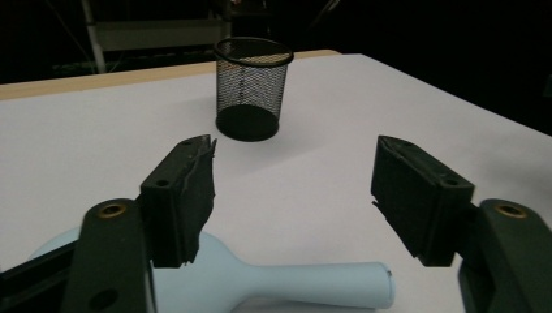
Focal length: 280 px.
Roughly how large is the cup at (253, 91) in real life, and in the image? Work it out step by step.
Actual span: about 12.7 cm
Edge pixels: (253, 38), (253, 141)
Span in pixels = 141 - 38 = 103 px
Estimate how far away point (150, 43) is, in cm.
154.0
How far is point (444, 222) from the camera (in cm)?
7.4
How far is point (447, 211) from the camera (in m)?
0.073
